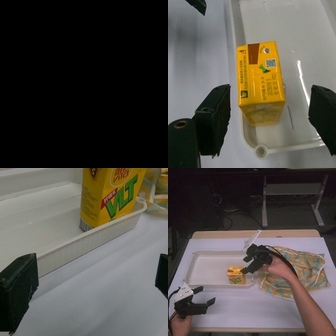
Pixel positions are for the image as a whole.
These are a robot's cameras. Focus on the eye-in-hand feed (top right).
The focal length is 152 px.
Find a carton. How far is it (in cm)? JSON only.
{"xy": [260, 82], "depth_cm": 13.4}
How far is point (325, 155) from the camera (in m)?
0.202
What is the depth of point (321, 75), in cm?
24.8
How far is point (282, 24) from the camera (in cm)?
29.8
